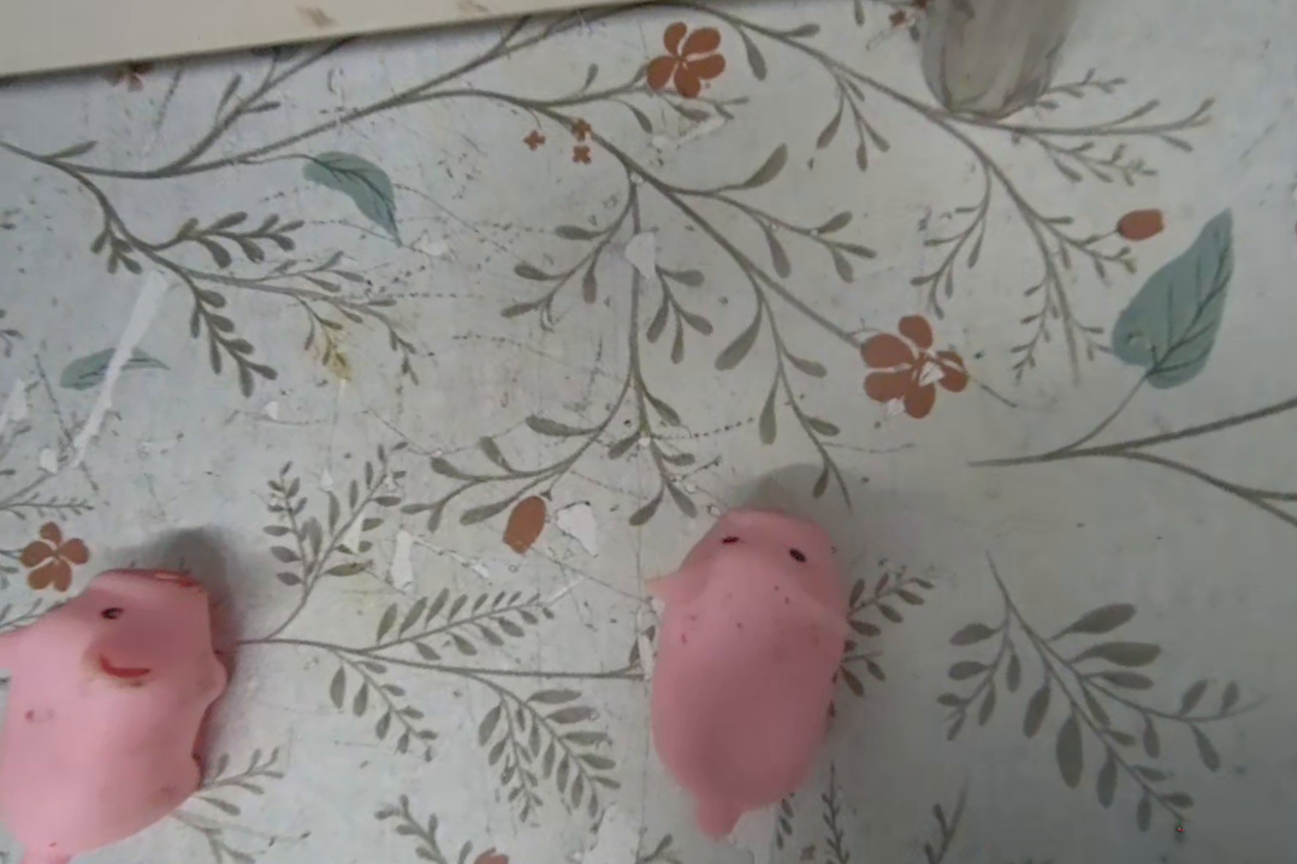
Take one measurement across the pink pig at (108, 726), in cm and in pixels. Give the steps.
Actual size ≈ 3.9 cm
Edges: (51, 612), (156, 820)
Size in the image = √((156 - 51)² + (820 - 612)²) = 233 px
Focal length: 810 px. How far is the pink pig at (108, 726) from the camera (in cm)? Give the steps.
Distance from the camera = focal length × actual size / size in the image = 810 × 3.9 / 233 = 13.6 cm
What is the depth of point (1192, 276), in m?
0.150
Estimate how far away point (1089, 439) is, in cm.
14.8
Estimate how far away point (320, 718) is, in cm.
15.9
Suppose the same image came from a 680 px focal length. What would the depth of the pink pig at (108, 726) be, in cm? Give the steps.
Distance from the camera = focal length × actual size / size in the image = 680 × 3.9 / 233 = 11.4 cm
